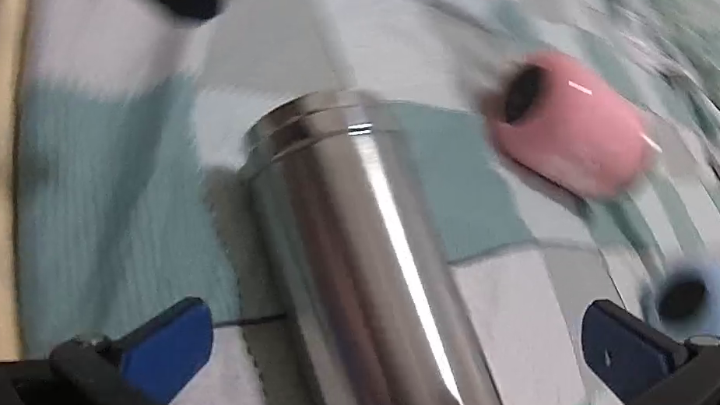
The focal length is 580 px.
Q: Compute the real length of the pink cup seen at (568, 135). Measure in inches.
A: roughly 4.9 inches
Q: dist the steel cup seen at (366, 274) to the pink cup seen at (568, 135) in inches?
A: roughly 9.5 inches
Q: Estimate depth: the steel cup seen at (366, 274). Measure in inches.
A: roughly 6.9 inches
